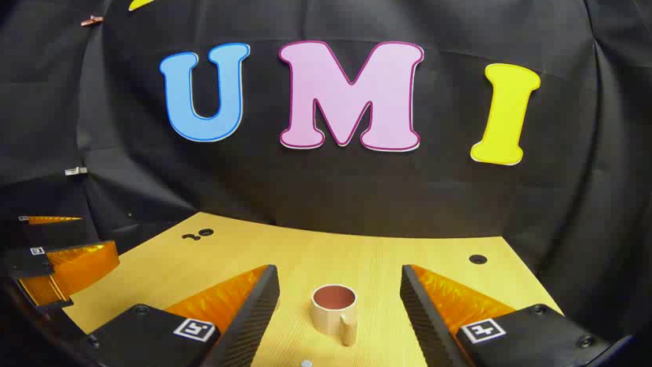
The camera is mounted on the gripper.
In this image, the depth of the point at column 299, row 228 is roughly 80.7 cm.
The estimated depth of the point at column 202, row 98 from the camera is 63.9 cm.
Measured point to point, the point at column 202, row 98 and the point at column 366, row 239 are 67.4 cm apart.
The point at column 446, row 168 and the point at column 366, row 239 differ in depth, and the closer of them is the point at column 446, row 168.
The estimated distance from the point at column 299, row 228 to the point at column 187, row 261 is 37.2 cm.
